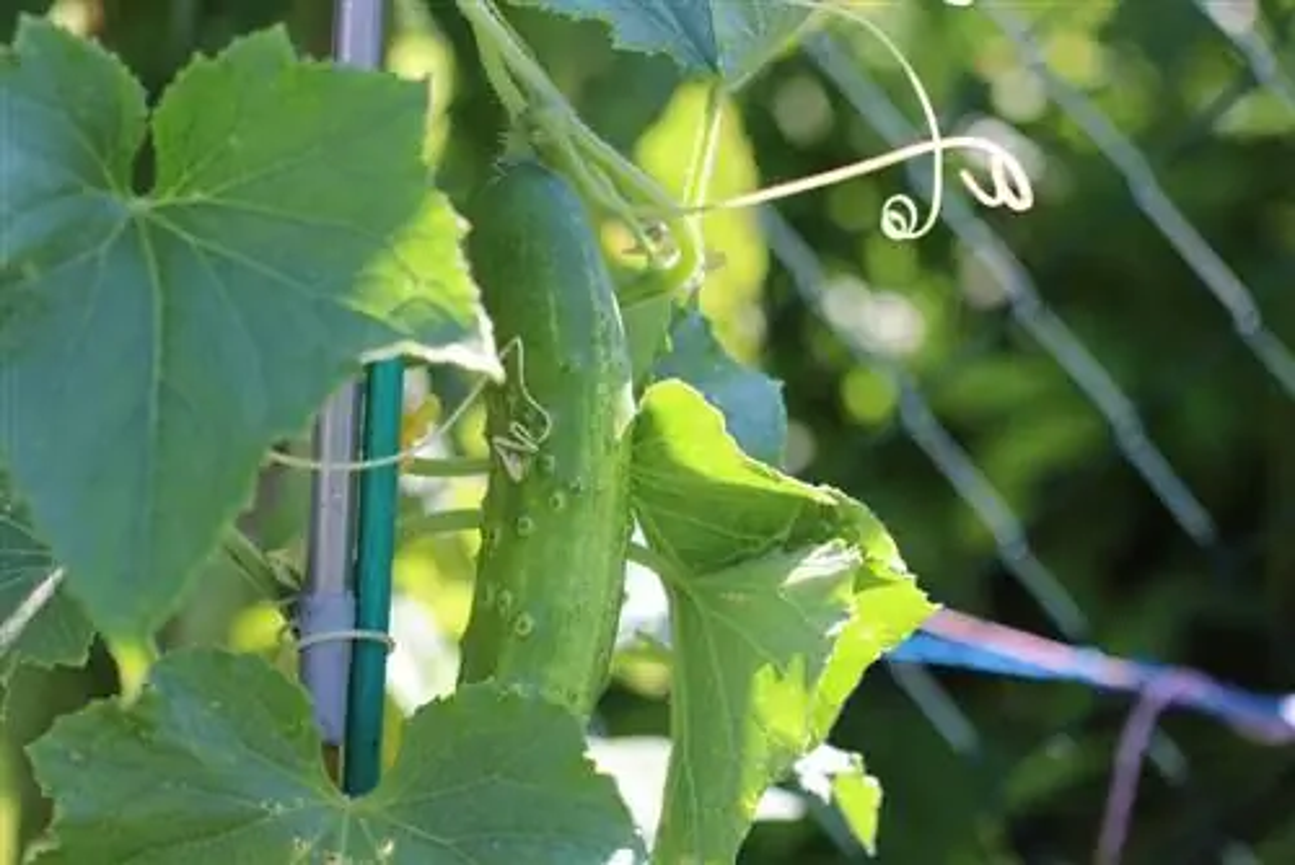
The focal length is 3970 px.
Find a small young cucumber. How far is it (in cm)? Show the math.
Position in the image: (547, 446)
Opposite edges: (542, 167), (552, 700)
Size in pixels = √((552 - 542)² + (700 - 167)²) = 533 px
Real size ≈ 12.9 cm
Depth = focal length × real size / size in pixels = 3970 × 12.9 / 533 = 96.1 cm
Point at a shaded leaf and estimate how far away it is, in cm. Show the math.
Position in the image: (729, 389)
Opposite edges: (674, 327), (783, 454)
Size in pixels = √((783 - 674)² + (454 - 327)²) = 167 px
Real size ≈ 4.6 cm
Depth = focal length × real size / size in pixels = 3970 × 4.6 / 167 = 109.4 cm
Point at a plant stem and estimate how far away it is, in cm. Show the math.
Position in the image: (705, 148)
Opposite edges: (698, 218), (718, 81)
Size in pixels = √((718 - 698)² + (218 - 81)²) = 138 px
Real size ≈ 3.5 cm
Depth = focal length × real size / size in pixels = 3970 × 3.5 / 138 = 100.7 cm
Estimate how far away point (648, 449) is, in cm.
98.8
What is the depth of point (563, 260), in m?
0.953
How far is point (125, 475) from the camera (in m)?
0.803
